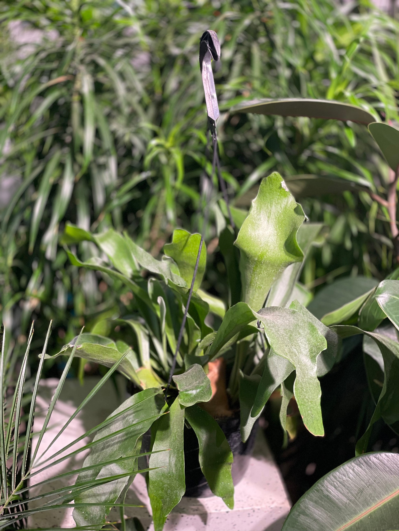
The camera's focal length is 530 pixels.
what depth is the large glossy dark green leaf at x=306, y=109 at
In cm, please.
73.9
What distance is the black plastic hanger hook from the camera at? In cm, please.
58.9
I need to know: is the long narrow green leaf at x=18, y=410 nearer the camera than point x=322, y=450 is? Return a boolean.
True
